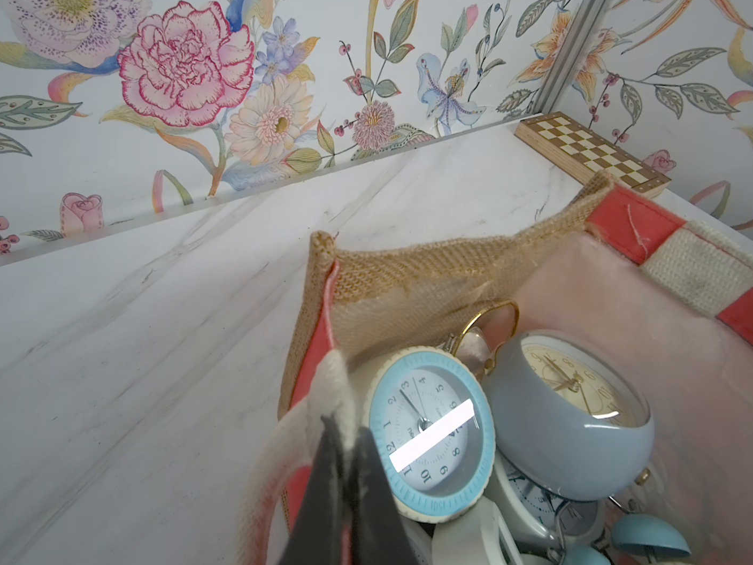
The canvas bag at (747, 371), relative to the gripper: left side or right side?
Right!
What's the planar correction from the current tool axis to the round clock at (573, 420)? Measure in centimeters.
Go 11.1 cm right and 6.4 cm down.
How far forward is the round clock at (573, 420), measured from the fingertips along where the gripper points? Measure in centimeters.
I'd say 6.0 cm.
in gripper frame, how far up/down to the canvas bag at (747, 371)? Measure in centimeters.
It's 4.0 cm down in the gripper's frame.
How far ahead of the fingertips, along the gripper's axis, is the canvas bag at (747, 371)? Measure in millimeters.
About 66 mm along the axis.
